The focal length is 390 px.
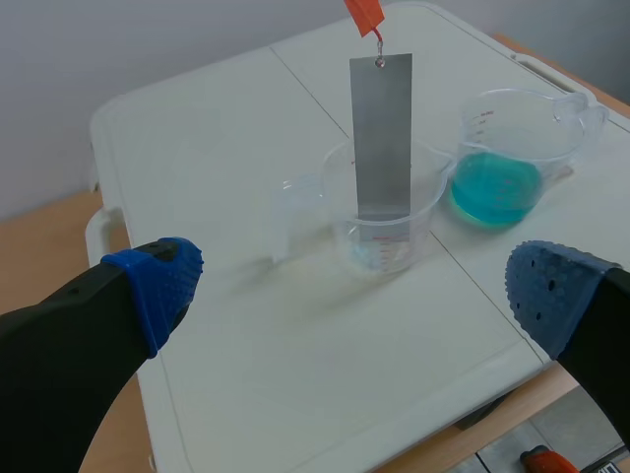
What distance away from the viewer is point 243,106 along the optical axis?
48.5 cm

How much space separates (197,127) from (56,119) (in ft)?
1.15

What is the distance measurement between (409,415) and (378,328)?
0.215 feet

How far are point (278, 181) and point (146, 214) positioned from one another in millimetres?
137

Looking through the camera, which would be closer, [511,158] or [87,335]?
[87,335]

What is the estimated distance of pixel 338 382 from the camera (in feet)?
0.91

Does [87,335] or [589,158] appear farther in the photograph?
[589,158]

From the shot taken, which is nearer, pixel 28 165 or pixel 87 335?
pixel 87 335

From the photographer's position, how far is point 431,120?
0.44 meters

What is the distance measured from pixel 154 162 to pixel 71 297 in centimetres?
40.0

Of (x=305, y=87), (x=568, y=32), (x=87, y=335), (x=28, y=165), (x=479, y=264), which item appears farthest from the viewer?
(x=568, y=32)

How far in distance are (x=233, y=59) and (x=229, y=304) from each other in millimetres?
393

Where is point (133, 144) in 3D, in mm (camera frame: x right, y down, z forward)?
(-219, -118, 457)

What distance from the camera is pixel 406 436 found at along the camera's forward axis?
10.00 inches

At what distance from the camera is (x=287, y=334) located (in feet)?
0.99

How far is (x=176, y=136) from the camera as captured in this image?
0.46m

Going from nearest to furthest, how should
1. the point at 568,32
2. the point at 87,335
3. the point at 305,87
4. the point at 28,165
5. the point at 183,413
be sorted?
1. the point at 87,335
2. the point at 183,413
3. the point at 305,87
4. the point at 28,165
5. the point at 568,32

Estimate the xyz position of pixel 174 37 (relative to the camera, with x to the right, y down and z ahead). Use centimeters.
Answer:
(-24.0, -34.5, 64.2)

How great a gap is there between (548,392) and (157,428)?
42.9cm

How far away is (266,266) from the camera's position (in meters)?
0.34

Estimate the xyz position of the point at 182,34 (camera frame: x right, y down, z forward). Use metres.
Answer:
(-0.228, -0.352, 0.645)

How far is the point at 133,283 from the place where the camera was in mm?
85

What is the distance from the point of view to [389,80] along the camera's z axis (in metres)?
0.27
